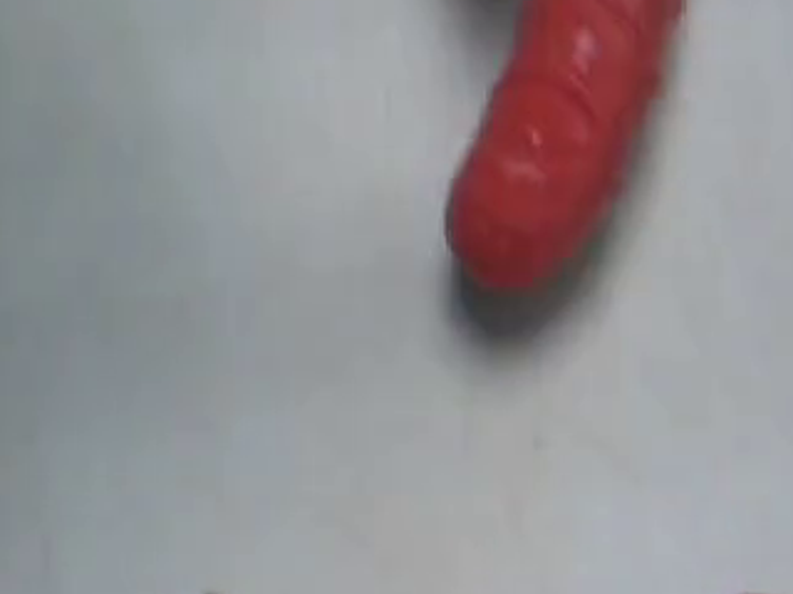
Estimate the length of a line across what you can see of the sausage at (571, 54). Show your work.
Real size: about 2.7 cm
Edges: (515, 38), (663, 80)
Apparent size = sqrt((663 - 515)^2 + (80 - 38)^2) = 154 px
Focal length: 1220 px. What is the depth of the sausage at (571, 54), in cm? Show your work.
Distance from the camera = focal length * real size / apparent size = 1220 * 2.7 / 154 = 21.4 cm
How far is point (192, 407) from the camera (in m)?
0.230
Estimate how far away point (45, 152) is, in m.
0.230
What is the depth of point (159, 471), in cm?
22.9
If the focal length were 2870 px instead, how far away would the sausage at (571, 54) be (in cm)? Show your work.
Distance from the camera = focal length * real size / apparent size = 2870 * 2.7 / 154 = 50.3 cm
